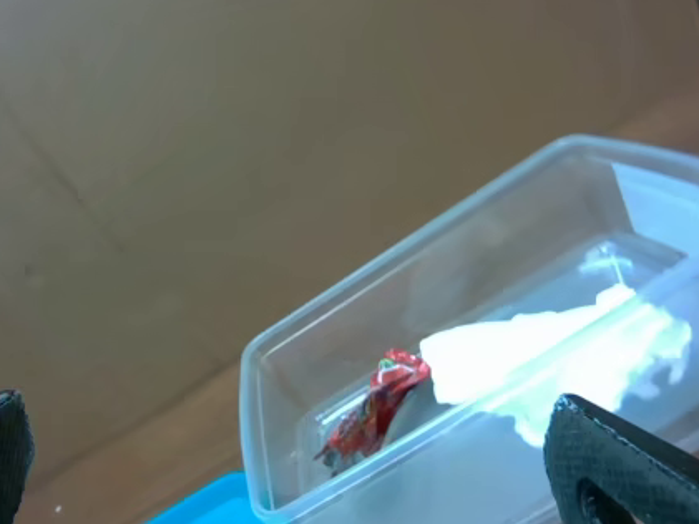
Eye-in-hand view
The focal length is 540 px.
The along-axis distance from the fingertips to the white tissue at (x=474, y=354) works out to 25.4 cm.
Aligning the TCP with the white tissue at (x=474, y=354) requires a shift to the right.
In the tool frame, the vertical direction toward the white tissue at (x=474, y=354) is down.
